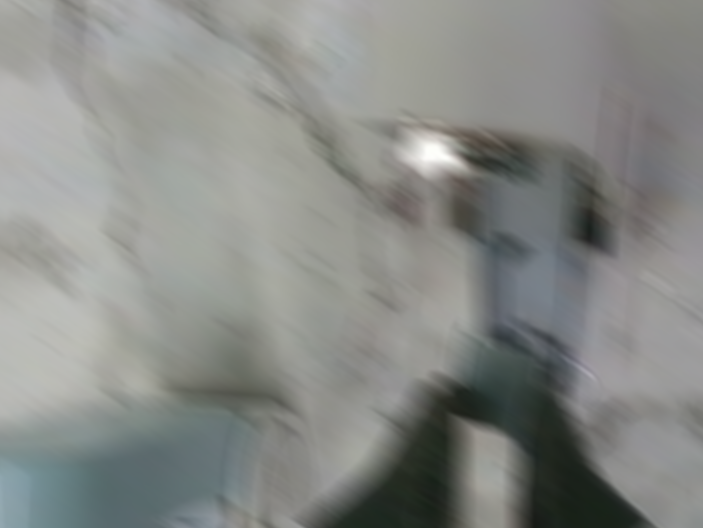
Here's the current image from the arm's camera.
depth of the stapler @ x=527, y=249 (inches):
5.8
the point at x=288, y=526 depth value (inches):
8.1
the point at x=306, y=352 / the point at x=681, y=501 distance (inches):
3.1
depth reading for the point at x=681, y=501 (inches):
7.4
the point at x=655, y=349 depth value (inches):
6.9
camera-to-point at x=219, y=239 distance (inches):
7.5
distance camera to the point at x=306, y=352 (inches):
7.8
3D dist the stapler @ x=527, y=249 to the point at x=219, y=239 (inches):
2.6
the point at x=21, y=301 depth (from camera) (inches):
8.3
